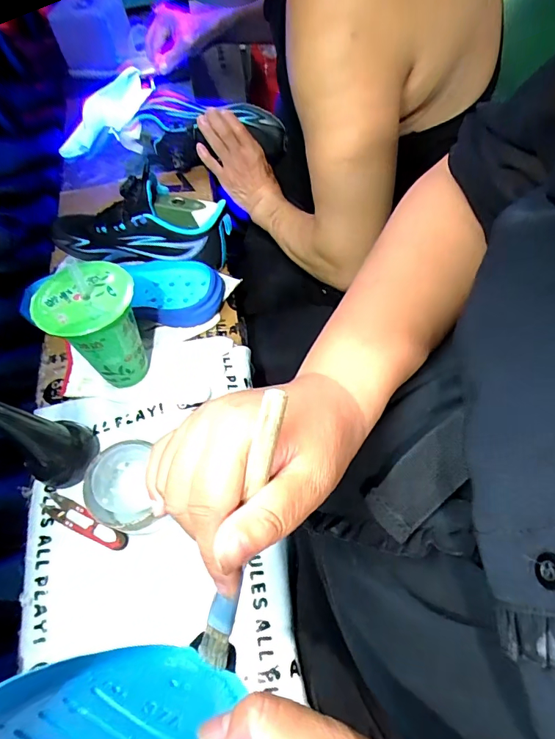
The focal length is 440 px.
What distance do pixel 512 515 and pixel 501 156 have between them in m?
0.20

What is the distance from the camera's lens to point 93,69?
89.4 cm

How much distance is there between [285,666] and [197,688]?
0.651 feet

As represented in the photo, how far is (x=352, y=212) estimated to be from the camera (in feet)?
1.68

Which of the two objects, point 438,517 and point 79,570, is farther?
point 79,570

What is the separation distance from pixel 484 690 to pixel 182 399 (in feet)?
1.25

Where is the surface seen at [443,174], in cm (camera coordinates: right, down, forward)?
(12.1, -14.2, 31.6)

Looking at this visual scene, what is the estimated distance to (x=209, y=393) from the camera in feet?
1.67

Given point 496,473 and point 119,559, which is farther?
point 119,559

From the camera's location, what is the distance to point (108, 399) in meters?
0.51

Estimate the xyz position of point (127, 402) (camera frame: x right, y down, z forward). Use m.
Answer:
(-0.176, 0.038, 0.510)

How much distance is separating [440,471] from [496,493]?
55 mm

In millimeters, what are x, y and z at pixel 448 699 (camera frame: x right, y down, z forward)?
(92, 177, 233)

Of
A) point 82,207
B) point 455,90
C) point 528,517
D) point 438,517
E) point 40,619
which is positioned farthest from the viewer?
point 82,207

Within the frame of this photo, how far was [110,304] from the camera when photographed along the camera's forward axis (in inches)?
16.37

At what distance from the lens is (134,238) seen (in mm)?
559

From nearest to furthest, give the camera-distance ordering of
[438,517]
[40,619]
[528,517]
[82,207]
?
[528,517] → [438,517] → [40,619] → [82,207]

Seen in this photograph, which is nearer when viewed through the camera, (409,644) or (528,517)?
(528,517)

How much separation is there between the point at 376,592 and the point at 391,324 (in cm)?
16.0

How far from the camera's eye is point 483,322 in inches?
9.00

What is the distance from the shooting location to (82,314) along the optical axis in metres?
0.41

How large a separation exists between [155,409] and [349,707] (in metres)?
0.34

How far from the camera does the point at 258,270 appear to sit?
2.434 feet
